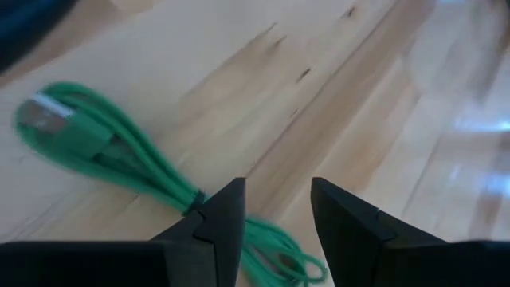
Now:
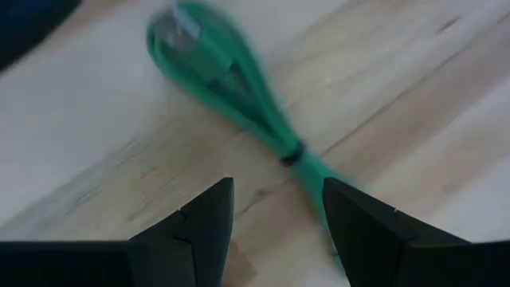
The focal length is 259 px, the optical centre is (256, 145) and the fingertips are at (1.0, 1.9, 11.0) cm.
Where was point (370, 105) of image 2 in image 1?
[258, 147]
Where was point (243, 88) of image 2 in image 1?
[133, 154]
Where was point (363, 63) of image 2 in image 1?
[243, 113]
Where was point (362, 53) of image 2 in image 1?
[241, 105]
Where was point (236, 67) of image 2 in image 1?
[119, 138]
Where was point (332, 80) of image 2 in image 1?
[219, 131]
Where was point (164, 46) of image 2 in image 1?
[37, 133]
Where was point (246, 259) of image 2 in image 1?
out of view
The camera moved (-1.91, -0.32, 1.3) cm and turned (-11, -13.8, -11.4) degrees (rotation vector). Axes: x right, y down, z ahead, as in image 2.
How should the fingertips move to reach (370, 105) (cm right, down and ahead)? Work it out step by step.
In image 1: (258, 147)
Lens distortion: small
With the camera's turn undone = (258, 147) rotated by (11, 13.8, 11.4) degrees = (327, 103)
Parallax in x = 327 - 370 = -43 px
Pixels from centre = 327 - 256 = 71 px
Depth = (focal length * move right - pixels from centre * move ahead) / parallax = (259 * (-1.91) - 71 * 1.3) / (-43) = (-494.69 - 92.3) / (-43) = -586.99 / (-43) = 13.7 cm
Right of the camera = (x - centre x) * depth / focal length = (370 - 256) * 13.7 / 259 = 6.0 cm
Down from the camera = (y - centre y) * depth / focal length = (105 - 145) * 13.7 / 259 = -2.1 cm
From the fingertips = (right, down, depth) - fingertips = (6.0, -2.1, 13.7) - (1.0, 1.9, 11.0) = (5.0, -4.0, 2.7) cm
If I closed now, would that point be between the fingertips? no
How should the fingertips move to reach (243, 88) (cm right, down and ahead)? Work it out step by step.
In image 1: (133, 154)
Lens distortion: small
With the camera's turn undone = (133, 154) rotated by (11, 13.8, 11.4) degrees = (206, 88)
Parallax in x = 206 - 243 = -37 px
Pixels from centre = 206 - 256 = -50 px
Depth = (focal length * move right - pixels from centre * move ahead) / parallax = (259 * (-1.91) - (-50) * 1.3) / (-37) = (-494.69 - (-65)) / (-37) = -429.69 / (-37) = 11.6 cm
Right of the camera = (x - centre x) * depth / focal length = (243 - 256) * 11.6 / 259 = -0.6 cm
Down from the camera = (y - centre y) * depth / focal length = (88 - 145) * 11.6 / 259 = -2.6 cm
From the fingertips = (right, down, depth) - fingertips = (-0.6, -2.6, 11.6) - (1.0, 1.9, 11.0) = (-1.6, -4.5, 0.6) cm
If I closed now, would that point be between the fingertips? no
